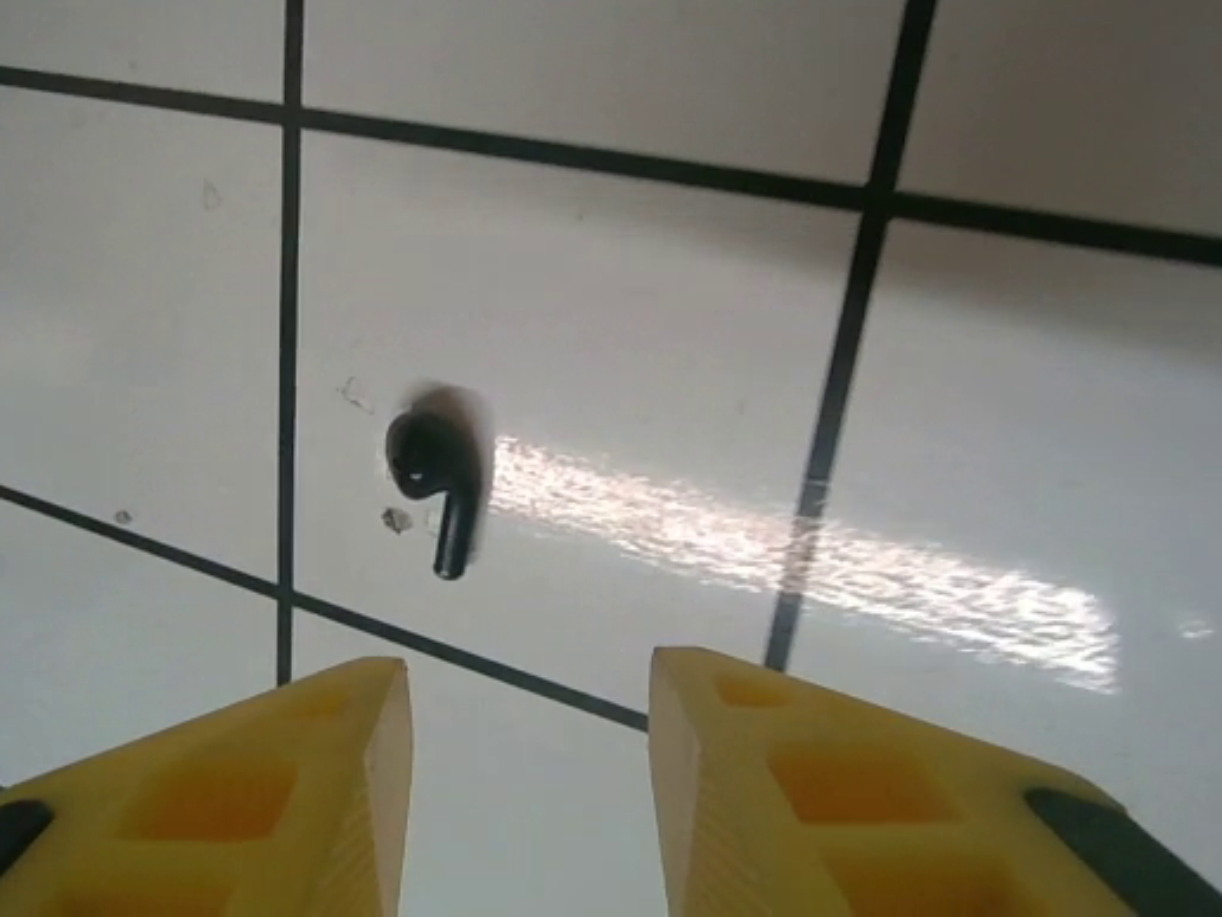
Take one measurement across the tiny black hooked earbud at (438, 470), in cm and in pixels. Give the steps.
True size ≈ 2.7 cm
Edge pixels: (412, 411), (471, 541)
Apparent size = √((471 - 412)² + (541 - 411)²) = 143 px
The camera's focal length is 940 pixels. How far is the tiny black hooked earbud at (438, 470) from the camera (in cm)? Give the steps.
Depth = focal length · true size / apparent size = 940 · 2.7 / 143 = 17.7 cm
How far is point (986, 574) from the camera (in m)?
0.141
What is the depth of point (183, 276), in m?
0.187
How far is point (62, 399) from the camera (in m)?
0.211
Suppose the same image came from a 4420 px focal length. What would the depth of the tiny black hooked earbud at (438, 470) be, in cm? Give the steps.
Depth = focal length · true size / apparent size = 4420 · 2.7 / 143 = 83.5 cm
